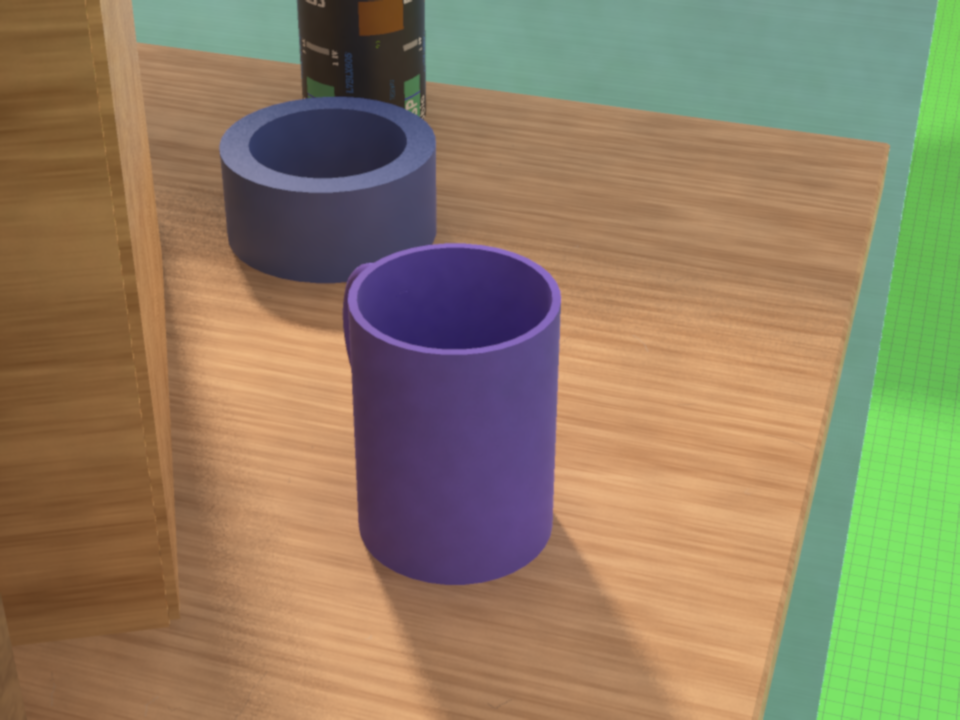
Seen from the camera, the mug at <454, 410> lies at a depth of 545mm.
Looking through the camera, the point at <905, 516> is about 1823mm away.
For the point at <845, 296> versus the point at <610, 7>, closer to the camera is the point at <845, 296>.
From the lens, the point at <206, 164> is about 866mm away.
The point at <905, 516> lies at a distance from the mug at <454, 410> of about 1376mm.
Between the point at <309, 557> and the point at <845, 296>, the distance is 299mm.
Out of the point at <309, 557> and the point at <171, 113>, closest to the camera is the point at <309, 557>.
